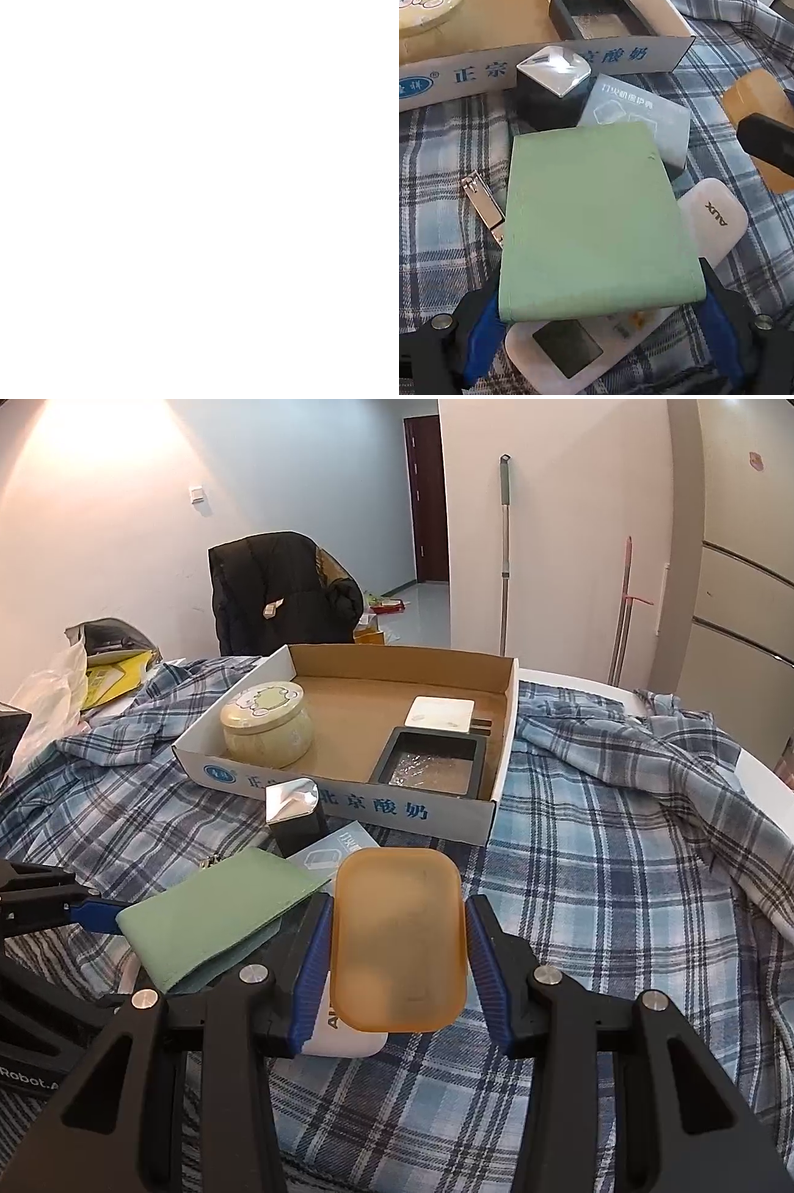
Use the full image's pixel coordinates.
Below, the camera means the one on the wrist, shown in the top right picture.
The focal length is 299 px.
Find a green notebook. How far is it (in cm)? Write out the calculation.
Position in the image: (599, 215)
Opposite edges: (502, 232), (681, 210)
Span in the image = √((681 - 502)² + (232 - 210)²) = 180 px
Actual span ≈ 6.9 cm
Depth = focal length × actual span / span in the image = 299 × 6.9 / 180 = 11.5 cm
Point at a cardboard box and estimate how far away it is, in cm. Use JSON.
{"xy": [482, 74], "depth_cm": 15.1}
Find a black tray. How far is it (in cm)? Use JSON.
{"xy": [605, 16], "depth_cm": 22.7}
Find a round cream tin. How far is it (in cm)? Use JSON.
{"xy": [419, 2], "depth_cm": 12.8}
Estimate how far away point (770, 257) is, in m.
0.17
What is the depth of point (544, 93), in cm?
13.8
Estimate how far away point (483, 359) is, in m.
0.07
